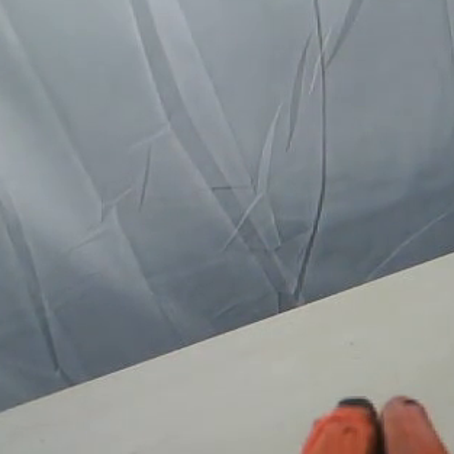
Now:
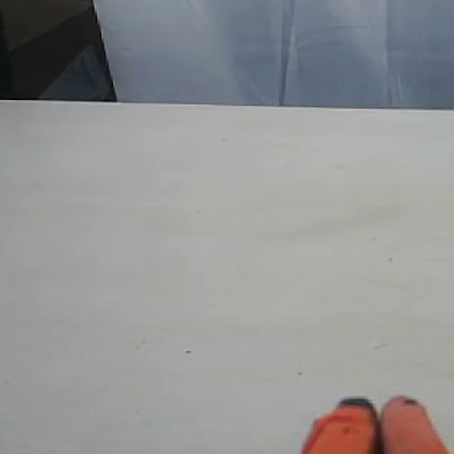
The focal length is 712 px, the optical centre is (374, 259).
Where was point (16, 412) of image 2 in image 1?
out of view
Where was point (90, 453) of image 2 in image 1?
out of view
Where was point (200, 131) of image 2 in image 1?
out of view
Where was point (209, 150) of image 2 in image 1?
out of view
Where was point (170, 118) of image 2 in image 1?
out of view
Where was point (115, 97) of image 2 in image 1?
out of view
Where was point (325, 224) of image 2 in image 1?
out of view
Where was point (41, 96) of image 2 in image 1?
out of view
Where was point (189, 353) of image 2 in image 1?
out of view
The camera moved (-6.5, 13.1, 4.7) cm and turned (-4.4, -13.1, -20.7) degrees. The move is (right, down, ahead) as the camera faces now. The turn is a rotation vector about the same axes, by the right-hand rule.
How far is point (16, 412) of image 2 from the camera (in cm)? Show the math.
Match in image 1: out of view, so can't triangulate
Depth ≈ 35.4 cm
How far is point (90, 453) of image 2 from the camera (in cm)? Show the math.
Match in image 1: out of view, so can't triangulate
Depth ≈ 33.3 cm
